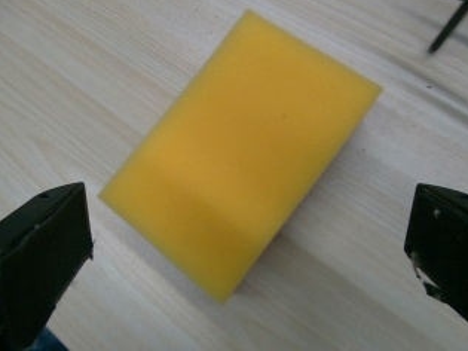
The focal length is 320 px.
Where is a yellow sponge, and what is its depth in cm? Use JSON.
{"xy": [210, 185], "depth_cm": 13.2}
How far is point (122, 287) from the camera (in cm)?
16.1
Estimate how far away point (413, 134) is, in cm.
15.4
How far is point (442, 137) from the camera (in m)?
0.152
